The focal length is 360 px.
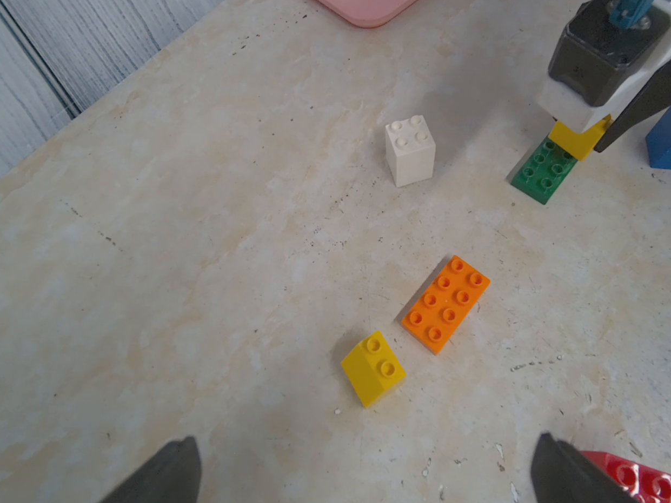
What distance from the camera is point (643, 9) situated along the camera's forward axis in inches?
5.44

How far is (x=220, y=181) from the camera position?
0.325m

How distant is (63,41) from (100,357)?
292 millimetres

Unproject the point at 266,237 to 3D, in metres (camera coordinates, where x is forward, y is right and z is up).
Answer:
(0.297, -0.054, 0.010)

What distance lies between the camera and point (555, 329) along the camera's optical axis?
0.791 ft

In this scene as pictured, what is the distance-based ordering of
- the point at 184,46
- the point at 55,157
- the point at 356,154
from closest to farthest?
the point at 356,154 → the point at 55,157 → the point at 184,46

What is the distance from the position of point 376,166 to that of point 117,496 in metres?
0.273

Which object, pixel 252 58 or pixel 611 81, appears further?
pixel 252 58

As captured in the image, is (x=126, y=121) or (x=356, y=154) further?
(x=126, y=121)

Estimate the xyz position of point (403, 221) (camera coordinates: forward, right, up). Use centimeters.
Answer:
(28.7, 5.5, 2.2)

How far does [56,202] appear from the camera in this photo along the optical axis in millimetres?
338

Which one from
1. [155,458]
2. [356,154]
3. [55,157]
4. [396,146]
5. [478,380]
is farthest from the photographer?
[55,157]

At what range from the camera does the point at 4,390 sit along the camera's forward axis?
27.5 cm

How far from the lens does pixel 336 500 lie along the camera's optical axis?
0.220 m

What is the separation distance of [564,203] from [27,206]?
46.3cm

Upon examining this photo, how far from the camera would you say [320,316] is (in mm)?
265

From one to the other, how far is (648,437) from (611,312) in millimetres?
72

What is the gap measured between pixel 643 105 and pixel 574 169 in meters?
0.080

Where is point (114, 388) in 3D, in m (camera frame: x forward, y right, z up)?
(0.264, -0.153, -0.090)

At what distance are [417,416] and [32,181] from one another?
15.42 inches

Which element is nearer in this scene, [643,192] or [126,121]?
[643,192]

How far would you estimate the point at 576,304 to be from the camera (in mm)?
246

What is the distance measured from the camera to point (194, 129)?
35.4 cm
